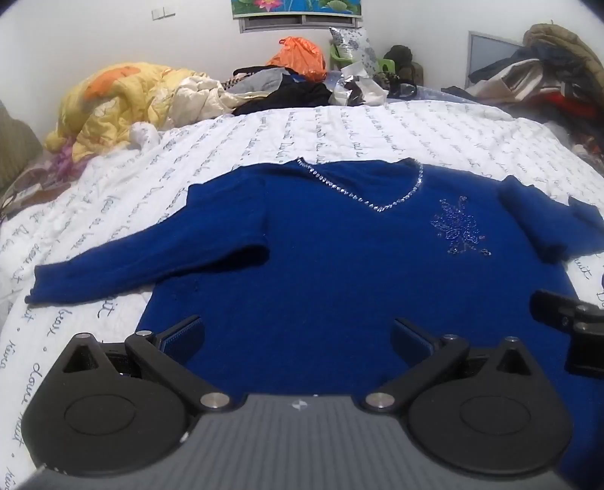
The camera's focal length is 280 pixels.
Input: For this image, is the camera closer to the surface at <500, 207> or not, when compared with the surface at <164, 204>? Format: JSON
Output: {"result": true}
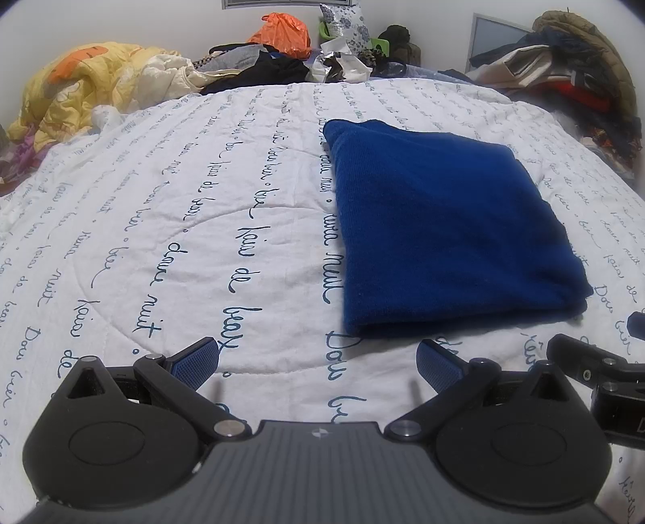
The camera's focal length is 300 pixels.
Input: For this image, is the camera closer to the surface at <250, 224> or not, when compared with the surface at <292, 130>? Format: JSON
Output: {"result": true}
